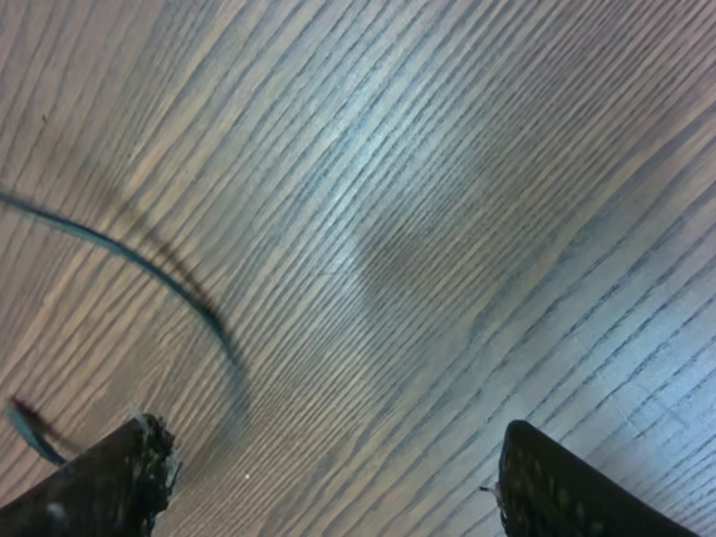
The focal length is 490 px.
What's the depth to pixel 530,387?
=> 21.3 cm, roughly.
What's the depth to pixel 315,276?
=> 21.9 cm, roughly.
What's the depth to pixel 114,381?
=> 25.3 cm, roughly.
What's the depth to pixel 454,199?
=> 20.1 cm, roughly.
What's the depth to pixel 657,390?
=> 20.3 cm, roughly.
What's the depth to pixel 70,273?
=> 24.3 cm, roughly.
